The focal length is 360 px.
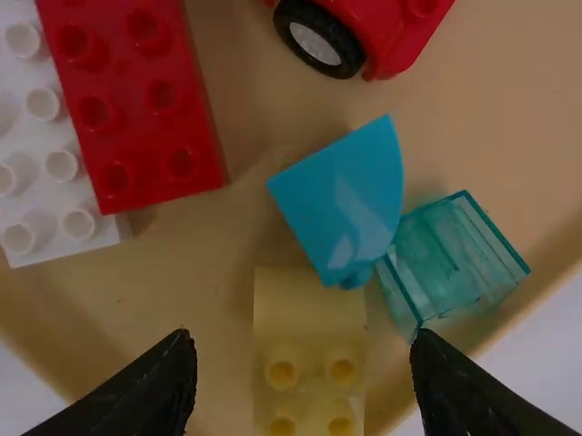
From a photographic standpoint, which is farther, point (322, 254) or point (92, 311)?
point (92, 311)

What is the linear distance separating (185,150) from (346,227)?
45 millimetres

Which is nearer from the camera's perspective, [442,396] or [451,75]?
[442,396]

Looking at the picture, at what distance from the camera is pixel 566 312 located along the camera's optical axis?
12.6cm

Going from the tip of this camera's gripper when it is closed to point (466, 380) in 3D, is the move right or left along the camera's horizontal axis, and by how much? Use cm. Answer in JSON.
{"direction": "right", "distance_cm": 3.1}

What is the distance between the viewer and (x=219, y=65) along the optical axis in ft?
0.352

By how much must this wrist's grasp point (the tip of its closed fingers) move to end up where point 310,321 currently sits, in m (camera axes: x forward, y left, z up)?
(-0.006, -0.002, 0.009)

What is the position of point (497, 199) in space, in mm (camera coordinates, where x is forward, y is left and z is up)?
(118, -67, 7)

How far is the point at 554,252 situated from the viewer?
120 mm

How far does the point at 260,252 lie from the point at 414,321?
52 millimetres

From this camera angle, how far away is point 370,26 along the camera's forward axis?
0.082m

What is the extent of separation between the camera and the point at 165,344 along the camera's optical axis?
0.081 meters

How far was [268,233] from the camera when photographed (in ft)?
0.375

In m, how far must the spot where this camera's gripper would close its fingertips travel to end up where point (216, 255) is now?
0.040

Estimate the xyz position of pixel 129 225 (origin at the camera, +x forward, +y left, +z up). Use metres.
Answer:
(0.110, 0.053, -0.001)

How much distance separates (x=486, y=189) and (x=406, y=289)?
46mm

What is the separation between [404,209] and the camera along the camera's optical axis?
116 millimetres

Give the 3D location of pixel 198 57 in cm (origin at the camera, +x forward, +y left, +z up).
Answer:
(10.7, 3.0, 5.0)

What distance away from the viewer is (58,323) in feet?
0.363

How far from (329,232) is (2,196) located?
9.0 centimetres

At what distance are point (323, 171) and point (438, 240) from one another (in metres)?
0.044

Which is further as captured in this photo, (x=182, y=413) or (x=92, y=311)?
(x=92, y=311)

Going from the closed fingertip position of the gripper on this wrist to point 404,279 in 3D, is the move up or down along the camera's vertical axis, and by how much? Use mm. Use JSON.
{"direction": "up", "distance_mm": 18}

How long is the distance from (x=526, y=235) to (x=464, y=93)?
5.3 centimetres

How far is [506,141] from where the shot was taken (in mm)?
116
